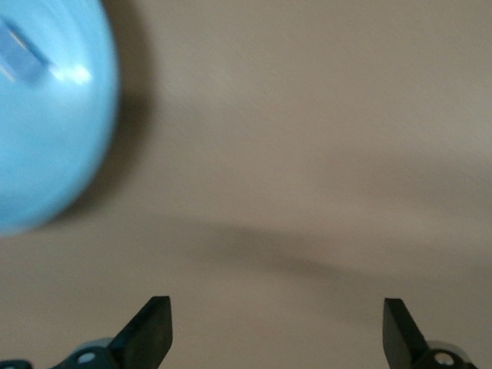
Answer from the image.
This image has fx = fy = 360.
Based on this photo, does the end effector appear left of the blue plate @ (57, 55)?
No
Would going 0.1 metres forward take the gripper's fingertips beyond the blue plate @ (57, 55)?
Yes
